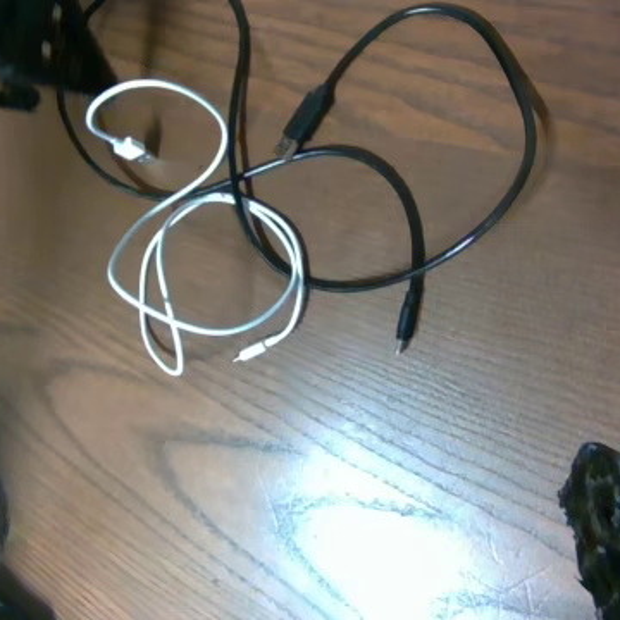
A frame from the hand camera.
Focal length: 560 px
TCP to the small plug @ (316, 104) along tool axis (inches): 9.9
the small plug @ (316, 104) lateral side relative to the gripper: right
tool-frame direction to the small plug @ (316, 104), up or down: up
